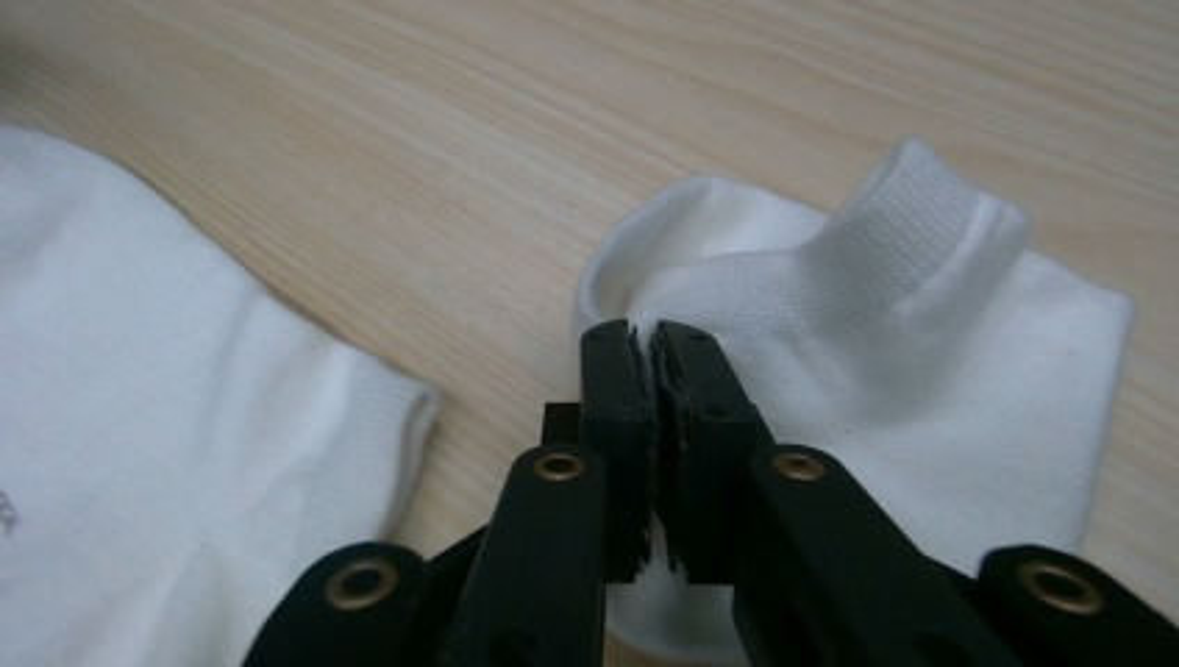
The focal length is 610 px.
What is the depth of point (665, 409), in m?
0.085
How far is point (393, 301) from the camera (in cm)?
13.0
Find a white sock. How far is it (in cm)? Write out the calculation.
Location: (921, 346)
Edge pixels: (669, 187), (1097, 457)
Span in pixels = √((1097 − 669)² + (457 − 187)²) = 506 px
Real span ≈ 8.3 cm
Distance = focal length × real span / span in pixels = 610 × 8.3 / 506 = 10.0 cm
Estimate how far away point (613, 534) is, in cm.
7.8
